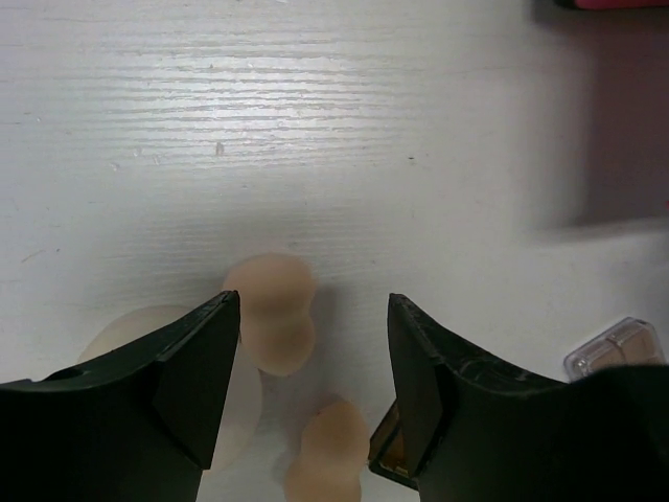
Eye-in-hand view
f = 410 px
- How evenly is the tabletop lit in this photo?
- It is lit unevenly, with a bright glare near the top and a dark shadow on the right.
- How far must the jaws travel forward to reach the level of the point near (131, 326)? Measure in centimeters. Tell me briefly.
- I'd say 0.7cm.
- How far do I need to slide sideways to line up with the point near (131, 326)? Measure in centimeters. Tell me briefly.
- Around 8.0cm to the left.
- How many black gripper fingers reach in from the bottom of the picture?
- Two black gripper fingers reach in from the bottom.
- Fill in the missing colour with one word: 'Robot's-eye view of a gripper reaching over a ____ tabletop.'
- White
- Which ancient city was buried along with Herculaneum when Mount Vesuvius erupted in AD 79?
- Pompeii
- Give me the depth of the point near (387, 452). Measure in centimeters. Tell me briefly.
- Maybe 22.1cm.
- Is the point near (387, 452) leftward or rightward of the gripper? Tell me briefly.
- Should be right.
